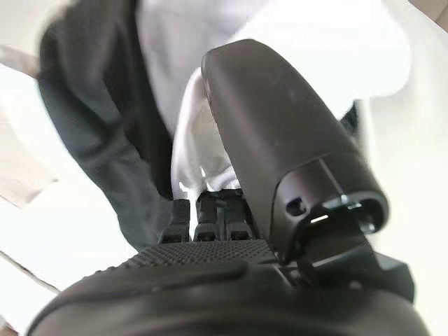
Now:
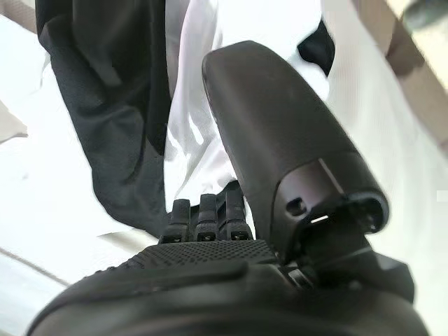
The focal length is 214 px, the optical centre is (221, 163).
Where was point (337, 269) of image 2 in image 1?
on the gripper
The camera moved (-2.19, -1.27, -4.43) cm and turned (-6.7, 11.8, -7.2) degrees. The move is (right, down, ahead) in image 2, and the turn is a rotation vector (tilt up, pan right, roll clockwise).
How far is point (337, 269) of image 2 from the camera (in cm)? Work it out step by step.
Match in image 1: it moves with the camera, so can't triangulate
Depth ≈ 4.9 cm
